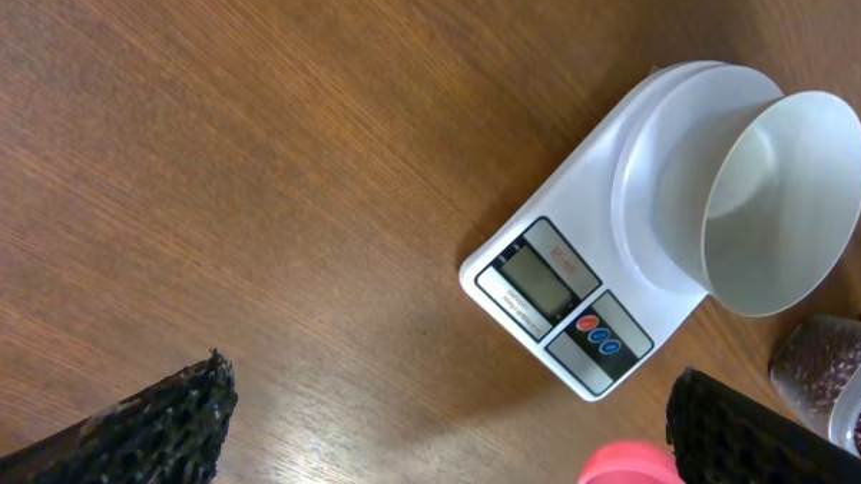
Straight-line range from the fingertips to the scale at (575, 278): 20.1cm.
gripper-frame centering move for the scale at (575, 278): Right: 7.1cm and down: 8.1cm.
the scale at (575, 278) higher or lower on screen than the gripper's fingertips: Higher.
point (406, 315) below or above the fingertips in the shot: Above.
